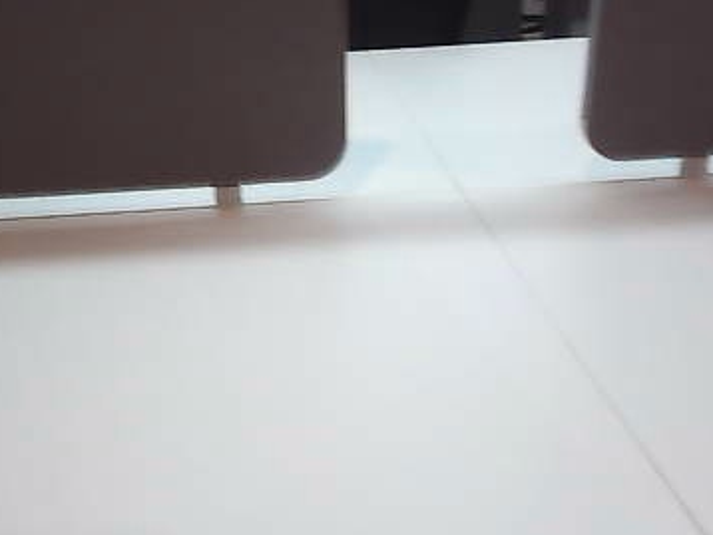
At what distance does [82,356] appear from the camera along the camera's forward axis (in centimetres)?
52.7

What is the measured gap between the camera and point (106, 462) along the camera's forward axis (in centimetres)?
42.5

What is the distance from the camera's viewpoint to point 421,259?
25.89 inches

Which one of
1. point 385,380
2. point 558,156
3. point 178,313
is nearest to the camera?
point 385,380

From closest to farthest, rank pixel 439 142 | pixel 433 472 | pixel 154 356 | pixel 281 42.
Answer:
pixel 433 472, pixel 154 356, pixel 281 42, pixel 439 142

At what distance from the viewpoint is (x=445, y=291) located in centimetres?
60.4

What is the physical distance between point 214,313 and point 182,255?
0.362 feet

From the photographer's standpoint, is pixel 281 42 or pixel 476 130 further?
pixel 476 130

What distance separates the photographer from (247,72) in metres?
0.728

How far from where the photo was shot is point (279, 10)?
71.1 centimetres

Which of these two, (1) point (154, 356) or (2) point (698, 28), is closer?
(1) point (154, 356)

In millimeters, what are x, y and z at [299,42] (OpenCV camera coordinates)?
(-45, -177, 724)

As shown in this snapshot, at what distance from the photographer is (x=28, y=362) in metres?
0.520

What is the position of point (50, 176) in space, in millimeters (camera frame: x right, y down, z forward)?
(-252, -76, 742)

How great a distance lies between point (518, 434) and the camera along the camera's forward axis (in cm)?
44.3

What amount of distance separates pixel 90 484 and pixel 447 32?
1539mm

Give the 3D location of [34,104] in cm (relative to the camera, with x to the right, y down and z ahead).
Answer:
(-25.5, -12.9, 71.6)

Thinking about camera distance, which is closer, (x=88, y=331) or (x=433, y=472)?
(x=433, y=472)

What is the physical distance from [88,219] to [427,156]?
0.341 meters

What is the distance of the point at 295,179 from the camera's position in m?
0.773

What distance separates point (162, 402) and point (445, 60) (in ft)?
3.327

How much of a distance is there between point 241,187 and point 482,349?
1.115ft

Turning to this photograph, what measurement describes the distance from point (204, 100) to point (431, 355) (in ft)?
1.072
